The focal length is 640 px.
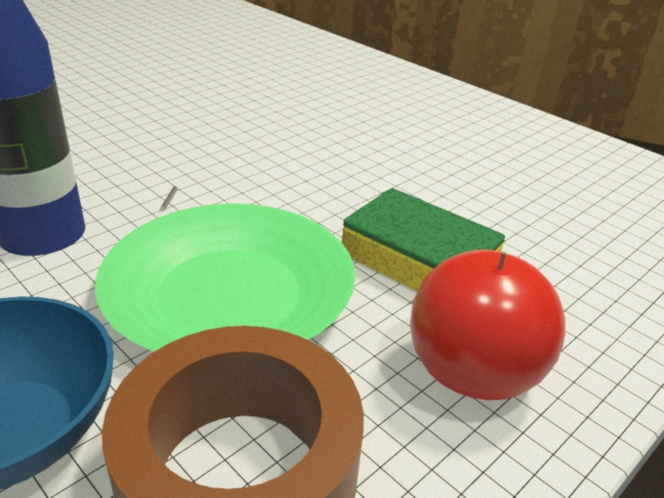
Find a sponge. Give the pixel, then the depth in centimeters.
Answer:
(411, 236), 43.5 centimeters

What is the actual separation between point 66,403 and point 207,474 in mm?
88

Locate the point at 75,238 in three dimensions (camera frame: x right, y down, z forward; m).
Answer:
(-0.185, -0.007, 0.460)

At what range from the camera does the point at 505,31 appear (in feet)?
8.315

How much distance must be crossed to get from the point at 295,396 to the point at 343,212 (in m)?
0.223

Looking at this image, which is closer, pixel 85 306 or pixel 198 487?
pixel 198 487

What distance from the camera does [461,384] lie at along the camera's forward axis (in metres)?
0.331

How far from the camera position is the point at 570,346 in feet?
1.311

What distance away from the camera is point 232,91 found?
70.6cm

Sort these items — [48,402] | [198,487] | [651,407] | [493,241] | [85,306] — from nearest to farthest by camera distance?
[198,487]
[48,402]
[651,407]
[85,306]
[493,241]

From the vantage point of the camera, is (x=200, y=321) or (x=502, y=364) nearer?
(x=502, y=364)

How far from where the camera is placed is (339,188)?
0.544 metres

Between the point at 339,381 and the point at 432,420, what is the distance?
0.245 ft

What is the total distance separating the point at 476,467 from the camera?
32.3 cm

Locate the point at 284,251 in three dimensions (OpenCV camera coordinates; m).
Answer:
(-0.034, 0.001, 0.453)

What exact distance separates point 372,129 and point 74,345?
0.391 metres

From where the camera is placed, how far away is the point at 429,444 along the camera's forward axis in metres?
0.333

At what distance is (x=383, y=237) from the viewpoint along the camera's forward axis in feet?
1.419

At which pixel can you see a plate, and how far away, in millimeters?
[224, 274], 434 millimeters
